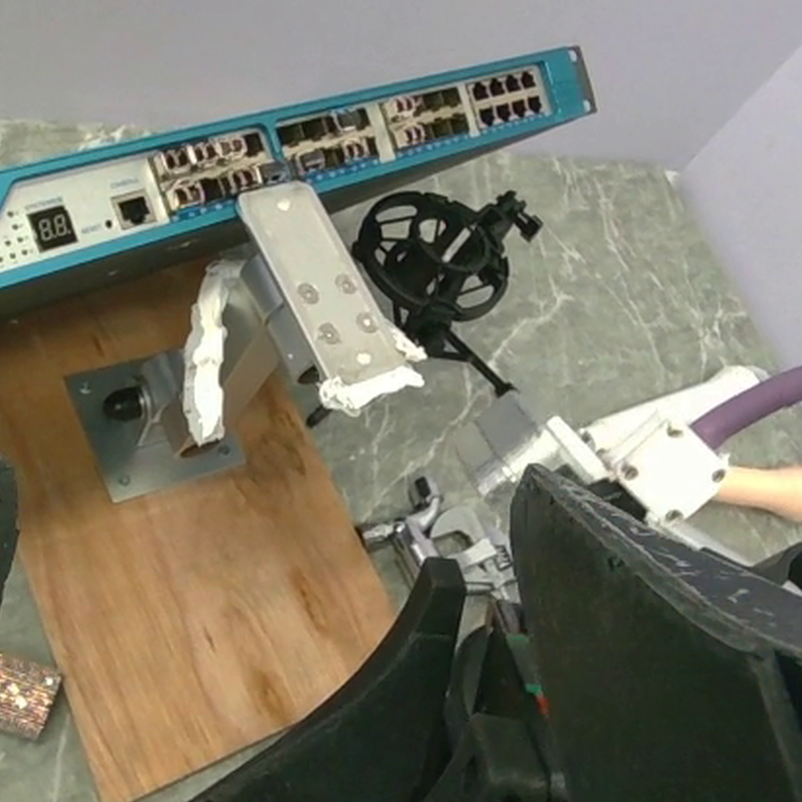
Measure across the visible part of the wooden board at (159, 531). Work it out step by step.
Real span ≈ 21.8 cm
Opposite edges: (27, 576), (328, 474)
Span in the image = √((328 - 27)² + (576 - 474)²) = 318 px
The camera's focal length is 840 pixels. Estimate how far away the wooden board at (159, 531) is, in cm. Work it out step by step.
Depth = focal length · real span / span in the image = 840 · 21.8 / 318 = 57.6 cm
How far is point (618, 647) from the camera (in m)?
0.100
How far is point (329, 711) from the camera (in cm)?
25.7
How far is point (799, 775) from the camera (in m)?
0.064
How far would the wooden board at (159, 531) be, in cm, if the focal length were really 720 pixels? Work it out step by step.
Depth = focal length · real span / span in the image = 720 · 21.8 / 318 = 49.4 cm
